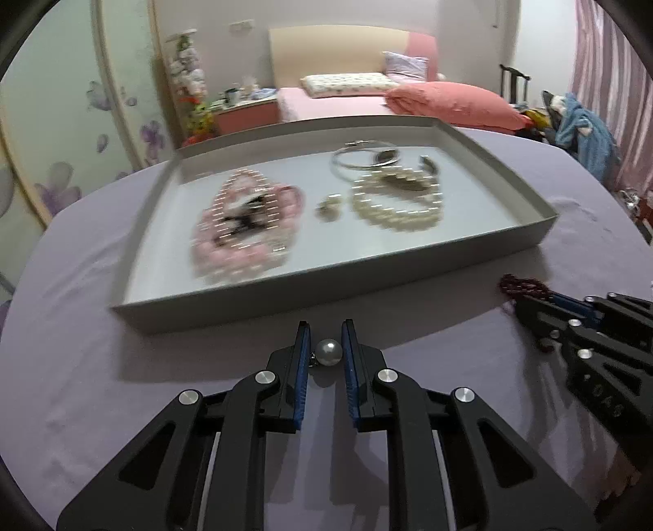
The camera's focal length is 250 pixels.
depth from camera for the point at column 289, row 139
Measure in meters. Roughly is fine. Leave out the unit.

0.25

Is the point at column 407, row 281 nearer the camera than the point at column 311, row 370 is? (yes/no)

No.

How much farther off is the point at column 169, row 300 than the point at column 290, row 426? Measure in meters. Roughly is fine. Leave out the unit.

0.04

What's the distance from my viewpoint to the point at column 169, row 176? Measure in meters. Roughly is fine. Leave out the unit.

0.21

